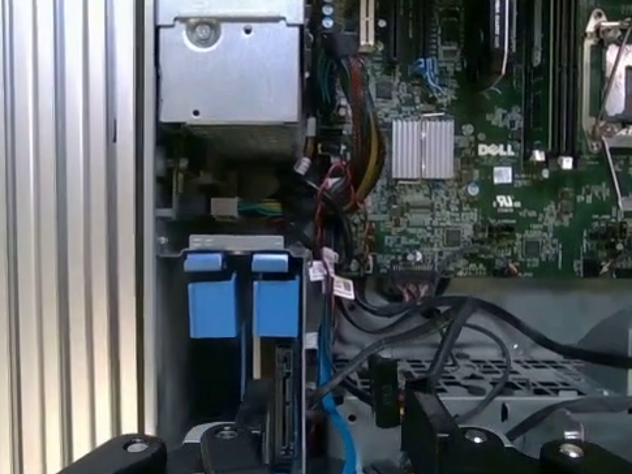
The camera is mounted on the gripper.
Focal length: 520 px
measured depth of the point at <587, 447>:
11.3 centimeters
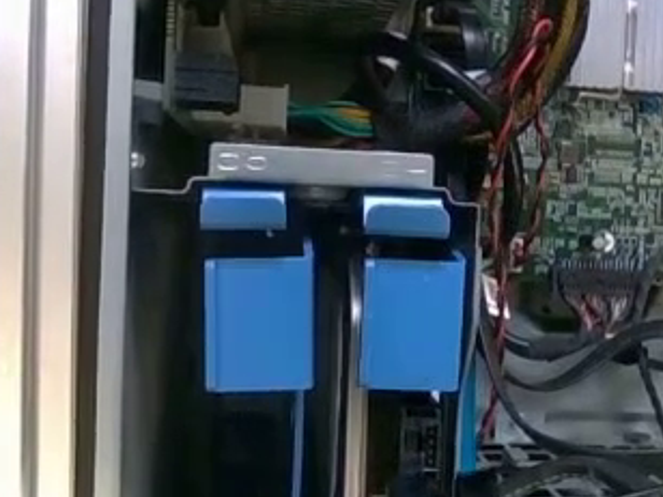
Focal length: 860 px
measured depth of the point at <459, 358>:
17.1 centimeters
